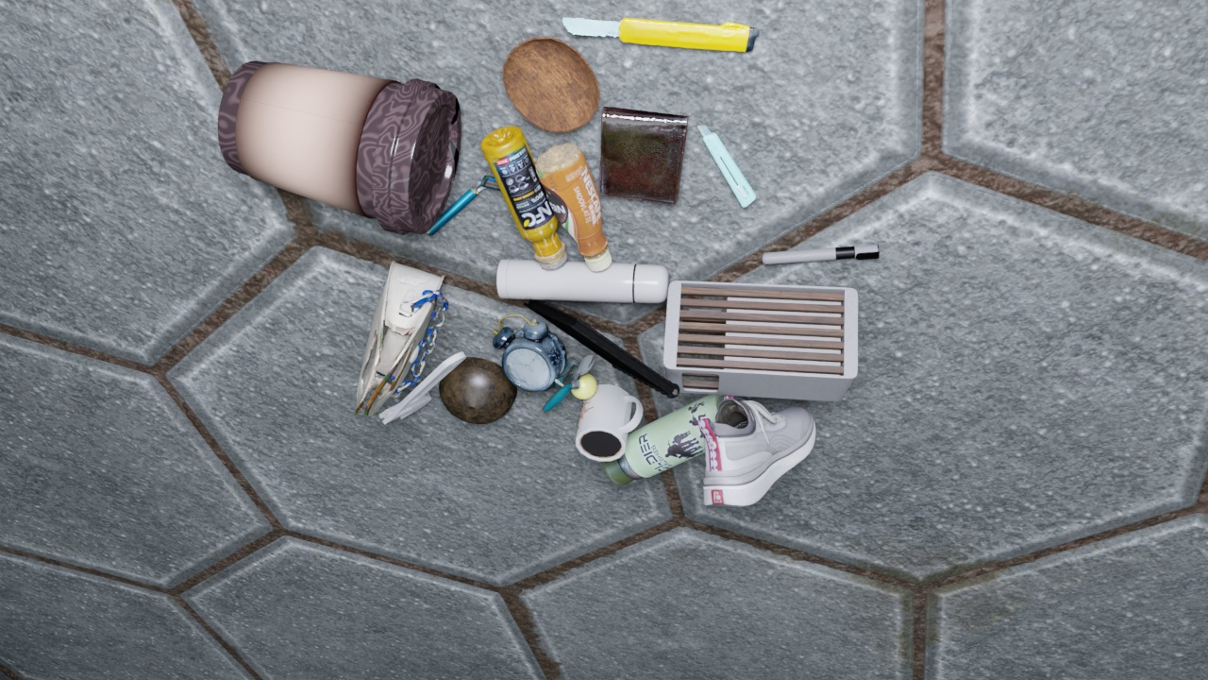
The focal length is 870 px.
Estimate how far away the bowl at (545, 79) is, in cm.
96.5
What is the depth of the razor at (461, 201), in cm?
110.3
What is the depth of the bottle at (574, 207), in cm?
106.1
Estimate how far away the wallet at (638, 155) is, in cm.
101.5
